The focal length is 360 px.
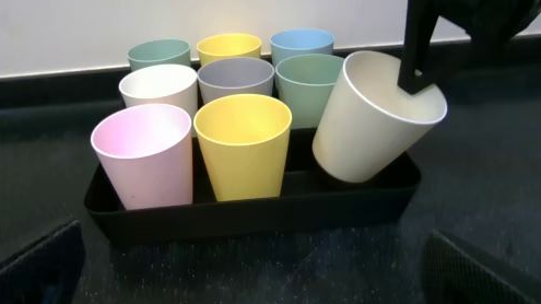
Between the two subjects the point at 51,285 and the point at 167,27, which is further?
the point at 167,27

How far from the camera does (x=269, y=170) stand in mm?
259

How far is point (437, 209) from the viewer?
31.3 cm

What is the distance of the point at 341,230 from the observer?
0.294 metres

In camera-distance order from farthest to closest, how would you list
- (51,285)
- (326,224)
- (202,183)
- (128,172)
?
(202,183), (326,224), (128,172), (51,285)

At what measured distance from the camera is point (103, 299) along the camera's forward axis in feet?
0.790

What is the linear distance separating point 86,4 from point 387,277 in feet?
1.445

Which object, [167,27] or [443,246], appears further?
[167,27]

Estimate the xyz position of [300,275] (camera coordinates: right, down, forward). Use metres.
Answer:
(0.020, 0.087, 0.260)

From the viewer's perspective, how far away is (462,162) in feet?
1.196

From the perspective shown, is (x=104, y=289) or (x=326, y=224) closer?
(x=104, y=289)

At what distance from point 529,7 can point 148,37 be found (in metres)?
0.394

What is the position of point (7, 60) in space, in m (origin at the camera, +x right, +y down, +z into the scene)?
(-0.358, -0.124, 0.438)

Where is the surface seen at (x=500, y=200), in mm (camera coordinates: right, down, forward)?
(193, 41, 322)

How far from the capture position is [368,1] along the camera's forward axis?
457mm

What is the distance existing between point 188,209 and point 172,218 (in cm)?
1.6

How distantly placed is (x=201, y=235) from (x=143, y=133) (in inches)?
3.84

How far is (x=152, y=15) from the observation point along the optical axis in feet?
1.411

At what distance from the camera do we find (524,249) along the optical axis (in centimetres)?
28.0

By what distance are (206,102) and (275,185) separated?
121 millimetres

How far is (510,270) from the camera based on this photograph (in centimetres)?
7.7

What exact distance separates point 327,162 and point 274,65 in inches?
6.92

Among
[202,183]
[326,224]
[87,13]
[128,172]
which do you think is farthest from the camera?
[87,13]
